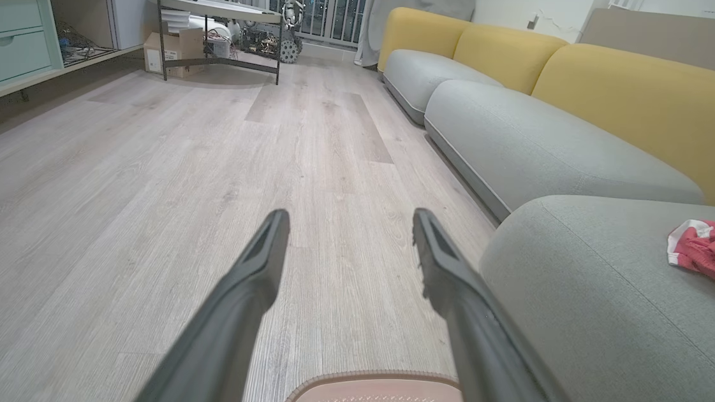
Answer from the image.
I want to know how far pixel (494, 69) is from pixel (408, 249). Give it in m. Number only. 1.744
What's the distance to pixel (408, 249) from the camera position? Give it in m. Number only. 0.946
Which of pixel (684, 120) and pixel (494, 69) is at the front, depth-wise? pixel (684, 120)
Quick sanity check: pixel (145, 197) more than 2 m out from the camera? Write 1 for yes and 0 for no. 0
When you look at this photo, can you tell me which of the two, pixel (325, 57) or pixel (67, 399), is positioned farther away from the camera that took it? pixel (325, 57)
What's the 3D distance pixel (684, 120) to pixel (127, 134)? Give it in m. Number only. 2.072
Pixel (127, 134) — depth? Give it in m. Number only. 1.213
